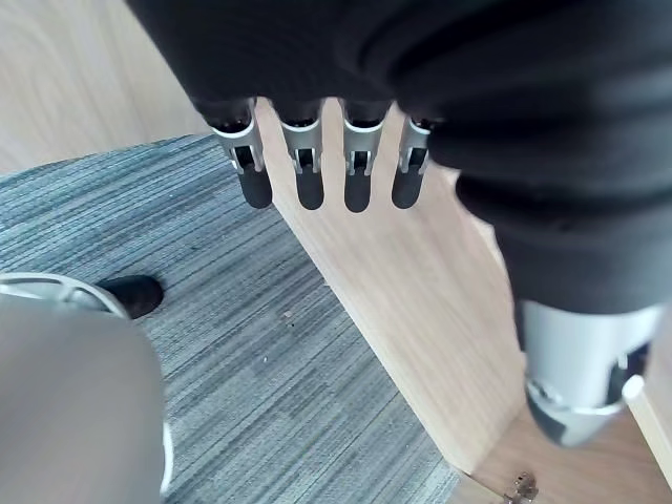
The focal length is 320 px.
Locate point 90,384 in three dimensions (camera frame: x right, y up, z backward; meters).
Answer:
(-0.117, -0.057, -0.146)

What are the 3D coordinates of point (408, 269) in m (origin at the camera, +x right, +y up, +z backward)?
(0.129, -0.018, -0.657)

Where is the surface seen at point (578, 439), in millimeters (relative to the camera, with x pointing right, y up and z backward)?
(51, -40, -71)

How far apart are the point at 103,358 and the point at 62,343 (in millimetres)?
19

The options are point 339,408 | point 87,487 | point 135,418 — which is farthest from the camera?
point 339,408

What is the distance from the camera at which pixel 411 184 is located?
0.152m

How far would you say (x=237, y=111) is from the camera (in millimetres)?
101

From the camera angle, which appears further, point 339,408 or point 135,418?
point 339,408

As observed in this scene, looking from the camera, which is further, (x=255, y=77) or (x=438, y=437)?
(x=438, y=437)

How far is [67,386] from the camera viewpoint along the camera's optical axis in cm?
13.8

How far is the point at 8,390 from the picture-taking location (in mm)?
124

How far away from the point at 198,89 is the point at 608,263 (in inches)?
3.31

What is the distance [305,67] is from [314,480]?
68.3cm

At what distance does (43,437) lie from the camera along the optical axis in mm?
121

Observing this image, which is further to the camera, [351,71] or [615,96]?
[351,71]

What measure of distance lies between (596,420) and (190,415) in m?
0.588

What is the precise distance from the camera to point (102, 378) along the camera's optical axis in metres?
0.153

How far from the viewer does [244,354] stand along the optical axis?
567mm

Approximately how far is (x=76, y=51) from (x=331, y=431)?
2.126 ft

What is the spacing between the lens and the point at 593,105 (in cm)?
3.9

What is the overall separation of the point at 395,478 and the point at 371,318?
0.337m

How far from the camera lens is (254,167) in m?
0.135

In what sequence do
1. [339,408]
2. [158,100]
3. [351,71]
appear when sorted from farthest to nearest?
1. [339,408]
2. [158,100]
3. [351,71]
